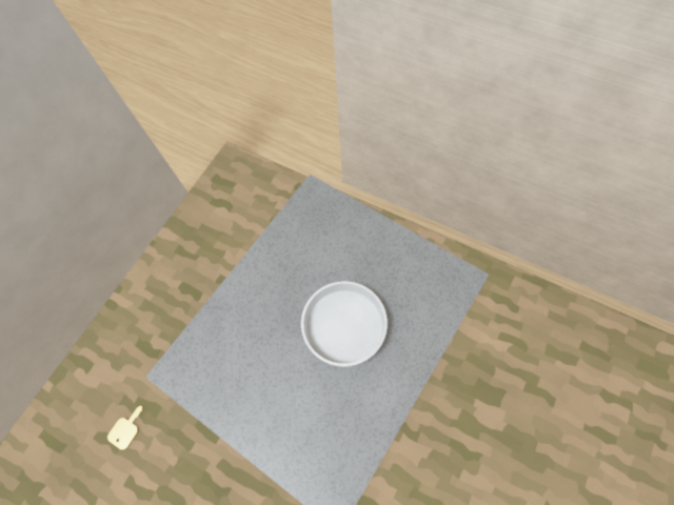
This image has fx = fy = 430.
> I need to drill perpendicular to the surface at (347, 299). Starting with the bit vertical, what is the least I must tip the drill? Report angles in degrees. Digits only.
0
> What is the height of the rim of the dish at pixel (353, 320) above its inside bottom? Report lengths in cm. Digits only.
2.2
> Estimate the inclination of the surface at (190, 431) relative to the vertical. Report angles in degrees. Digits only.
90
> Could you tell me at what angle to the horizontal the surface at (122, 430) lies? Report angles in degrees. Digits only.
0
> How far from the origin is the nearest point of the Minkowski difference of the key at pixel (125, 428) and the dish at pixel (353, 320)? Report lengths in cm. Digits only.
19.9
